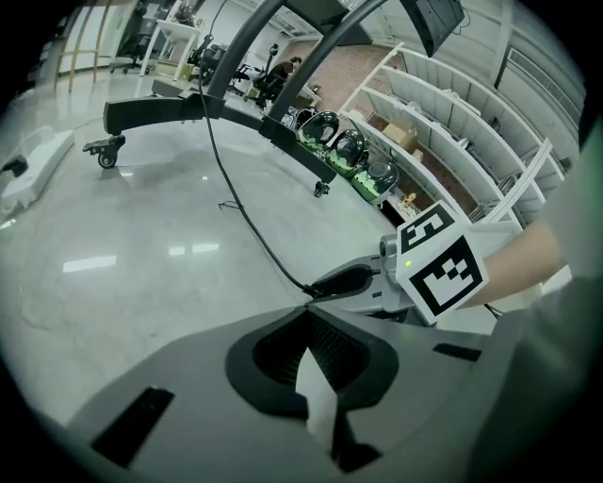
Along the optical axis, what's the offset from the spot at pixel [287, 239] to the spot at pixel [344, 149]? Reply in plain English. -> 863 millimetres.
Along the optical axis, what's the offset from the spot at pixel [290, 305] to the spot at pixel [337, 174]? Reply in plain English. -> 1060 millimetres.
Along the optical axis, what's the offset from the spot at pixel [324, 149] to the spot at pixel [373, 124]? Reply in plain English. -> 428 millimetres.
